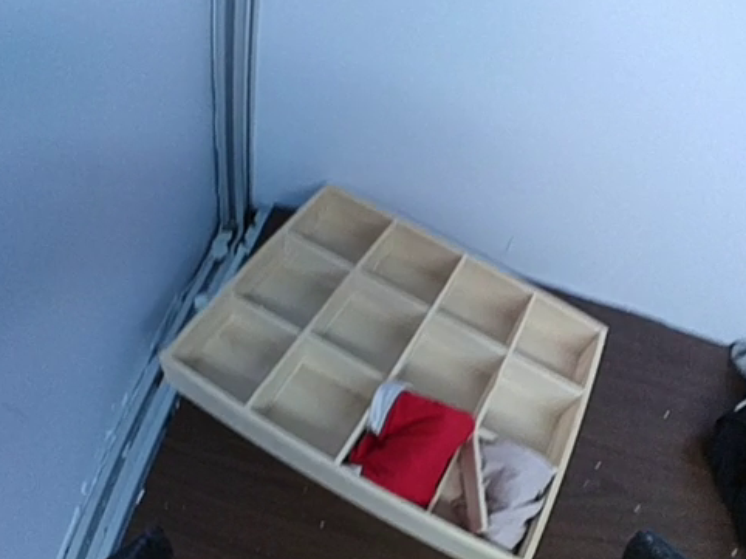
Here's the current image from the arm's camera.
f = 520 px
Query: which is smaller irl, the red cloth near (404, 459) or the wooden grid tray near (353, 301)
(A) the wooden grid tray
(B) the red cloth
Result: B
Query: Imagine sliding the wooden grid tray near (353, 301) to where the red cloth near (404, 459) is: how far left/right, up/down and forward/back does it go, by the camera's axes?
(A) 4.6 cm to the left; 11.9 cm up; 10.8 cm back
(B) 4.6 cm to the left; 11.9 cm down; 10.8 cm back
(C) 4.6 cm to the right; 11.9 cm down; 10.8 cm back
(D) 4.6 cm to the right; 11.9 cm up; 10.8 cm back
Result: C
